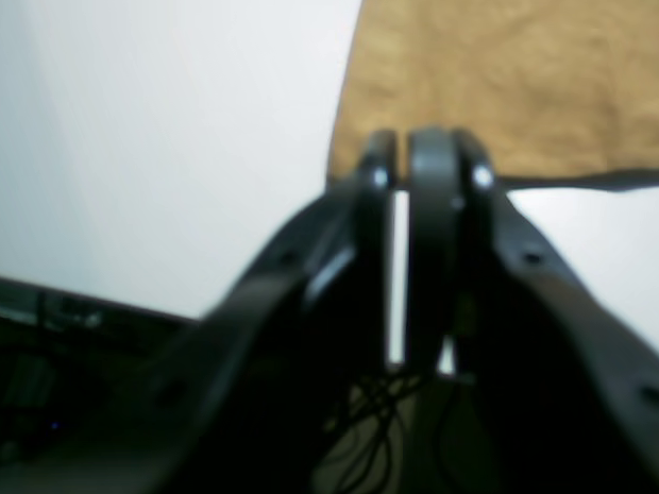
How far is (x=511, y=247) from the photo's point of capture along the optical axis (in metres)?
0.085

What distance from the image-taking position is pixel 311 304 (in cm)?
8.4

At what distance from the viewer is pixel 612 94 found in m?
0.198

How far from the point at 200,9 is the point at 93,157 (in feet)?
0.252

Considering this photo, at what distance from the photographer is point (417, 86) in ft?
0.695

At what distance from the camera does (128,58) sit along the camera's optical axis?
0.243 meters

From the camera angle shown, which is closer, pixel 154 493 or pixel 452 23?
pixel 154 493

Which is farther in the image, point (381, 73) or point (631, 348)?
point (381, 73)

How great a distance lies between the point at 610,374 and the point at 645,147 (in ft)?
0.521

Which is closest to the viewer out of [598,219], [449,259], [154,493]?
[154,493]

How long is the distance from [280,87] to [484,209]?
0.484ft

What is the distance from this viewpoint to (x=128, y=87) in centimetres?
23.7

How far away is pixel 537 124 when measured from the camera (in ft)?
0.653

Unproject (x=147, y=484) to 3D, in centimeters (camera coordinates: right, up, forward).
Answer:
(-1.5, -2.1, 5.4)

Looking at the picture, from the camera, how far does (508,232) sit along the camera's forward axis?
0.089 metres

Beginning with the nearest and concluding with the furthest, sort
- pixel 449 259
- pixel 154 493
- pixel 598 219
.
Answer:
1. pixel 154 493
2. pixel 449 259
3. pixel 598 219

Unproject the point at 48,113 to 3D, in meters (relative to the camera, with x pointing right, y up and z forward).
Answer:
(-0.107, 0.052, 0.238)

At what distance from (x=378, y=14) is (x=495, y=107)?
64 millimetres

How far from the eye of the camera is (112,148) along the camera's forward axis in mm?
227

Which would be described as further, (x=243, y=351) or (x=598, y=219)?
(x=598, y=219)

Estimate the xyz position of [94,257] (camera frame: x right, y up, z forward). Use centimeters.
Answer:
(-7.8, -0.3, 21.1)

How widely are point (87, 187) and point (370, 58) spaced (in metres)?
0.114

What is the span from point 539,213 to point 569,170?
0.019m
